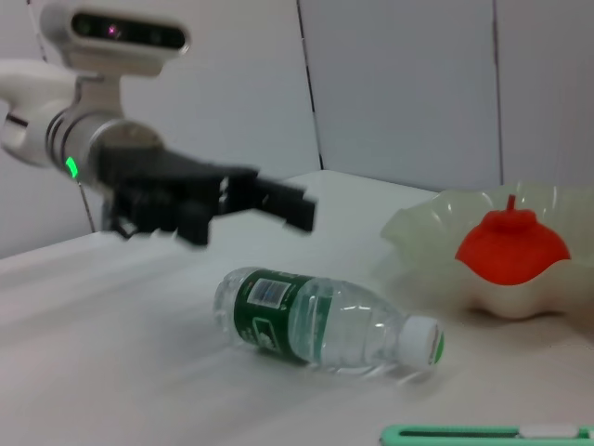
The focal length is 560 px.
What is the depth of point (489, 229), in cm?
43.7
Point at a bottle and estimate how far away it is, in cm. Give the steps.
Location: (320, 321)
Edges: (321, 368), (336, 280)
Apparent span = √((336 − 321)² + (368 − 280)²) = 89 px
Real span ≈ 6.2 cm
Distance = focal length × real span ÷ apparent span = 560 × 6.2 ÷ 89 = 39.0 cm
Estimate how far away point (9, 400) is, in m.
0.44
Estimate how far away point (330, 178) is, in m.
0.97
